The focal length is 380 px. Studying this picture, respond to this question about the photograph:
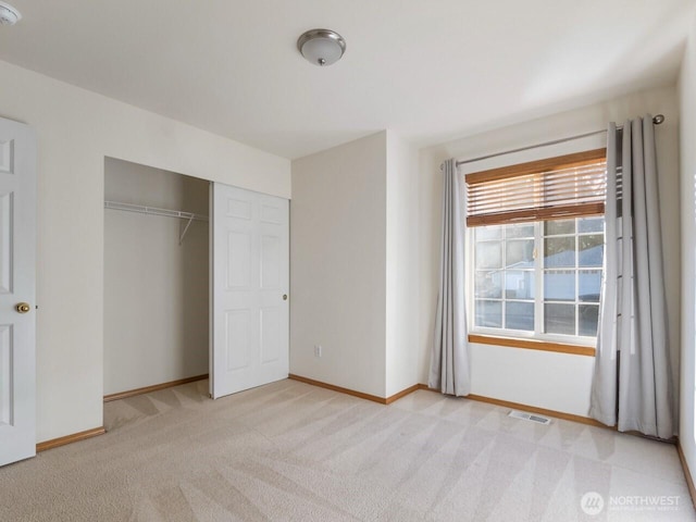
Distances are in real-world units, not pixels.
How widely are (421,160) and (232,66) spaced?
2.12m

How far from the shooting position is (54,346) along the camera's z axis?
253cm

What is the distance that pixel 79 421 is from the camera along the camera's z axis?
8.64 ft

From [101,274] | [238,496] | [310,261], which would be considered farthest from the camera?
[310,261]

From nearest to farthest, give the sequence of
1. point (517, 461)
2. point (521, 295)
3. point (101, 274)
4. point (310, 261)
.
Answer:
point (517, 461) → point (101, 274) → point (521, 295) → point (310, 261)

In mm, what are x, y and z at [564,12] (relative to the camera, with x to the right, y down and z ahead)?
(1091, -1249, 1921)

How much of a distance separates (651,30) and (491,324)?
2386 mm

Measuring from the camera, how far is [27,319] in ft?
7.73

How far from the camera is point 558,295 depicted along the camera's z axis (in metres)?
3.16

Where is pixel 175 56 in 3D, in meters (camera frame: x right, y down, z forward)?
(-1.04, -1.23, 2.29)

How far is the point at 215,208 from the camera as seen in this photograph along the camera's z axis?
3559mm

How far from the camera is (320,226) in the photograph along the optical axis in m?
3.96

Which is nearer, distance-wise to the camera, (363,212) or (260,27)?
(260,27)

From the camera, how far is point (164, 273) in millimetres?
3934

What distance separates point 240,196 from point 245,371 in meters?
1.73

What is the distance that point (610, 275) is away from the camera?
272 centimetres

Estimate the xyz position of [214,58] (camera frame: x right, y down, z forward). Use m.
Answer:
(-0.81, -1.23, 2.32)

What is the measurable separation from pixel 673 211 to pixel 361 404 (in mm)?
2748

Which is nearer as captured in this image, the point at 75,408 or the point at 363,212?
the point at 75,408

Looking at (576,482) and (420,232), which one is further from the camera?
(420,232)

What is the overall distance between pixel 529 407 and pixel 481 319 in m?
0.84

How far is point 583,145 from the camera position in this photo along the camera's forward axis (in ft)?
9.65

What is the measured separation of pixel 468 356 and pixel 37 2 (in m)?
3.75
